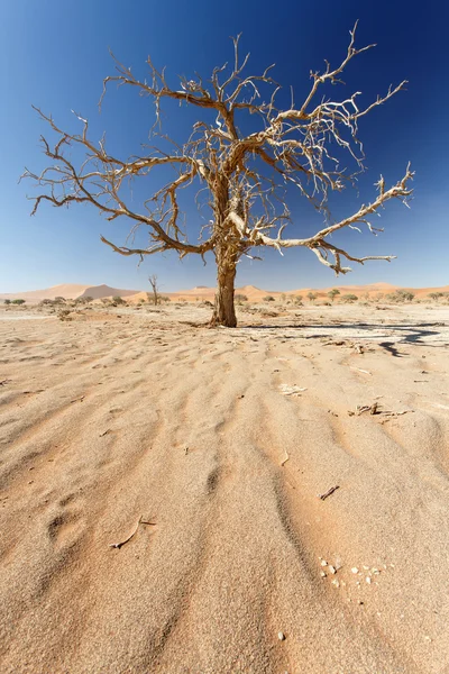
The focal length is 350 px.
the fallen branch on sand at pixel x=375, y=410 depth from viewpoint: 243 cm
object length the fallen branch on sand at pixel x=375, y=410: 45 cm
